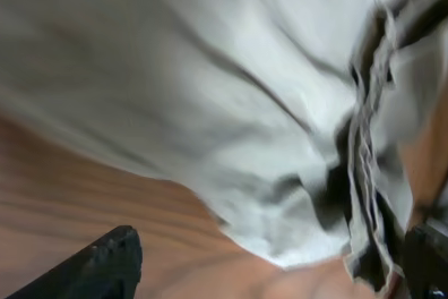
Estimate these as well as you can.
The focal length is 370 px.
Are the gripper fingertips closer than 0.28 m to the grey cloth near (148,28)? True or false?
true
